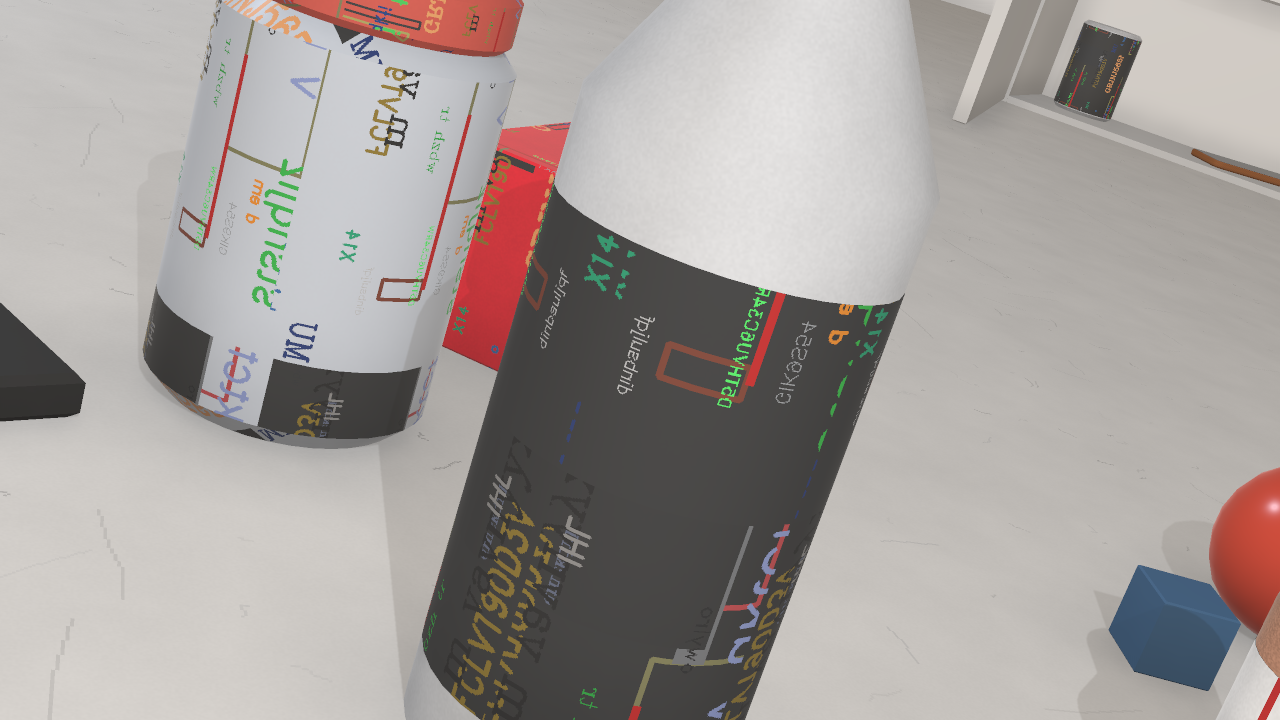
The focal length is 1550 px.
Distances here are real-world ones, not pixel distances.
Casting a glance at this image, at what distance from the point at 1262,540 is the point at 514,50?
759 millimetres

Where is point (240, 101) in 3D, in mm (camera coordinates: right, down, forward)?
(-95, -62, 368)

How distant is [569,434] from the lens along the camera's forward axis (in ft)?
0.86

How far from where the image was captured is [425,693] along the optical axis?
0.29m

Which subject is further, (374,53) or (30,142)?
(30,142)

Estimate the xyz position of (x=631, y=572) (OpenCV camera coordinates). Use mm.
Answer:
(-1, 36, 264)

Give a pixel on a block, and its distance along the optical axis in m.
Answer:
(1173,628), 0.419 m

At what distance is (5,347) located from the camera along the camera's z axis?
0.37 meters

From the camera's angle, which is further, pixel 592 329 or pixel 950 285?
pixel 950 285

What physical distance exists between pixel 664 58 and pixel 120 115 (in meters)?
0.45

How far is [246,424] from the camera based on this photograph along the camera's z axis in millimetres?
389

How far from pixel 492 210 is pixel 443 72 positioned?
0.380 ft

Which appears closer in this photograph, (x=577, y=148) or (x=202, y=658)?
(x=577, y=148)

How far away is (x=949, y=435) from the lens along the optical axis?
57.2cm

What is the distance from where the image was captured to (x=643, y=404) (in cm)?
25.6

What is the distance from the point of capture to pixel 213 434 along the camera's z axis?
0.39 m

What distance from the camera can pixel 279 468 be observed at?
1.259ft

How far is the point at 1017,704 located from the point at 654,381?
179mm
